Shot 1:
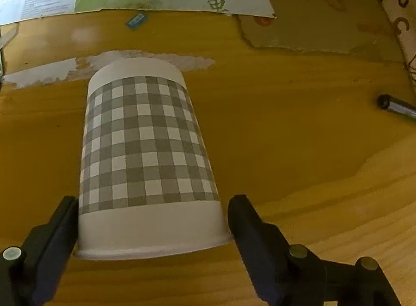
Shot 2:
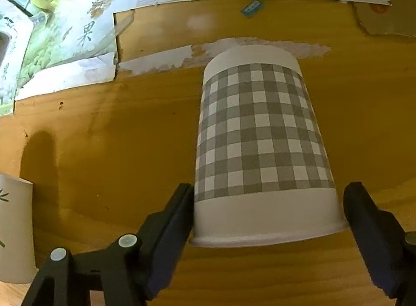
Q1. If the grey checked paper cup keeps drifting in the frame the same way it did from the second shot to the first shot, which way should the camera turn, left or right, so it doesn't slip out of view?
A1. left

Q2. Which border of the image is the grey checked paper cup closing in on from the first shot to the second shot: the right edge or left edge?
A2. right edge

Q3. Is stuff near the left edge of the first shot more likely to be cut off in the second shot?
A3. no

